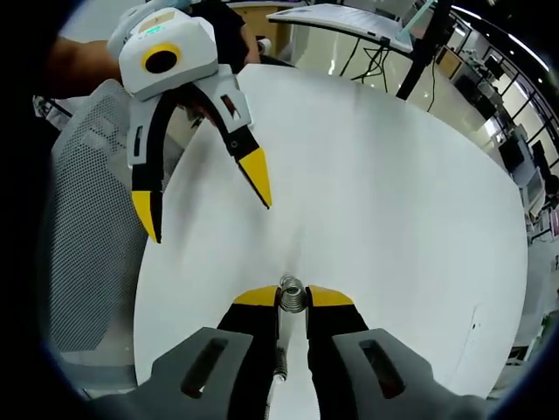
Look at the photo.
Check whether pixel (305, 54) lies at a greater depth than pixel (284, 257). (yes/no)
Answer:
Yes.
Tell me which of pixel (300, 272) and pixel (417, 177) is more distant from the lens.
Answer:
Pixel (417, 177).
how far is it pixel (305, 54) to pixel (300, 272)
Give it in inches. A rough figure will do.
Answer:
92 in.
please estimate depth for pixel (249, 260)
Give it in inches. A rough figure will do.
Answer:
8 in.
